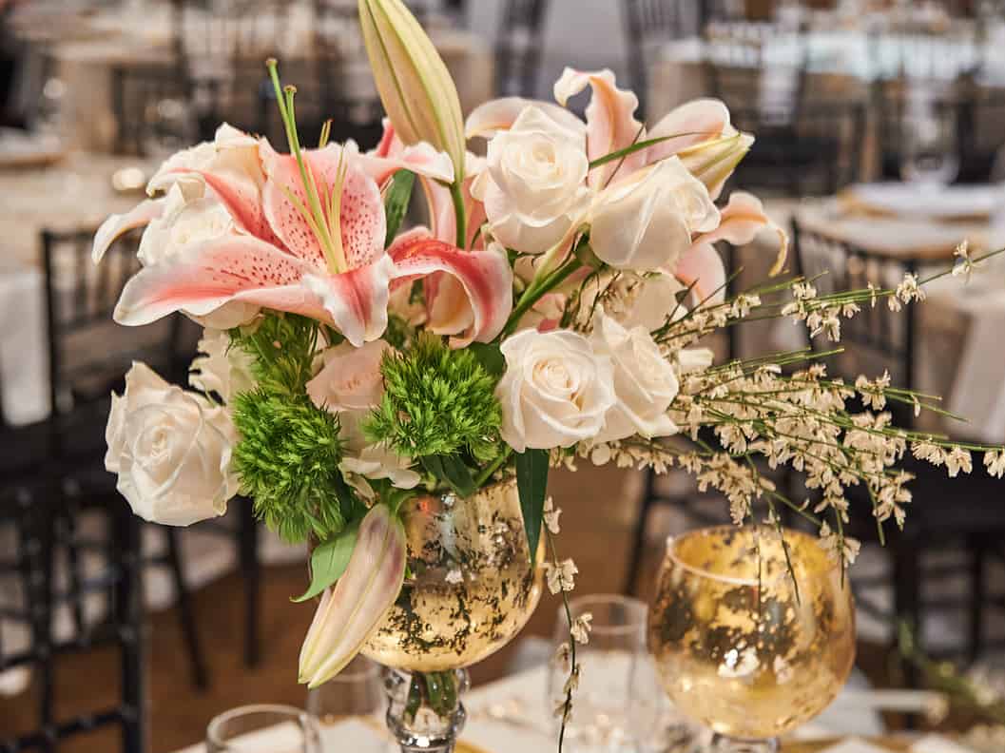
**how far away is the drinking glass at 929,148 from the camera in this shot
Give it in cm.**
406.4 centimeters

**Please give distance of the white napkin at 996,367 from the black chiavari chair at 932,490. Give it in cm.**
27.7 centimeters

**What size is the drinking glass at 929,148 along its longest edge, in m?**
0.154 meters

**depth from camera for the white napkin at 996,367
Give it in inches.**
135.1 inches

